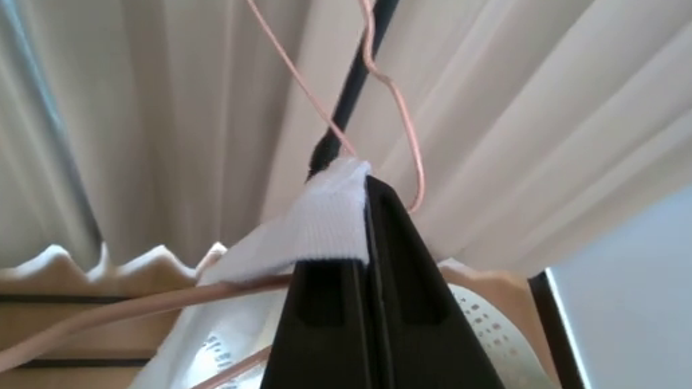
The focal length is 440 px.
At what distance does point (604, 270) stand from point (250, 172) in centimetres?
108.8

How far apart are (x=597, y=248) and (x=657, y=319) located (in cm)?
25.2

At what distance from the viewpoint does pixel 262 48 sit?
2.308ft

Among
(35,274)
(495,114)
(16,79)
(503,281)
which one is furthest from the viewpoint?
(503,281)

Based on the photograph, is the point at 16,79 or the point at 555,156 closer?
the point at 16,79

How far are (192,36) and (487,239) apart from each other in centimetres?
101.0

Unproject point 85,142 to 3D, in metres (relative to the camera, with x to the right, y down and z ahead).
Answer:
(-0.485, -0.096, 0.772)

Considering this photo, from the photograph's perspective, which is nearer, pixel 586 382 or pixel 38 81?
pixel 38 81

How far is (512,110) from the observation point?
0.848 m

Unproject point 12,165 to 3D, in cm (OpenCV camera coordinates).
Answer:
(-70.8, -6.2, 86.7)

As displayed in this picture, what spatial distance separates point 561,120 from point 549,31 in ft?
0.775

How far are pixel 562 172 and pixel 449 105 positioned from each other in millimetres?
391

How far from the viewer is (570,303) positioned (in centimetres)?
143.1

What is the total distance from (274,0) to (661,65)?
664 mm

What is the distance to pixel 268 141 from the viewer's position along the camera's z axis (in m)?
0.865

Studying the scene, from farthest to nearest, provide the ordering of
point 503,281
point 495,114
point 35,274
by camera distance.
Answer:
point 503,281, point 35,274, point 495,114

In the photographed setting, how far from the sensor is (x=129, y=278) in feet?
3.793

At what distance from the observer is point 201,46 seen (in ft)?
2.246

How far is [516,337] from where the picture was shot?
107.6 cm

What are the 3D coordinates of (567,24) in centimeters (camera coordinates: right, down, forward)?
(34.3, -26.3, 69.5)

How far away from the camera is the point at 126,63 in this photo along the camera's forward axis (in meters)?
0.712

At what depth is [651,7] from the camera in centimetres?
67.5

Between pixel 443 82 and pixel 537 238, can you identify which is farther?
pixel 537 238
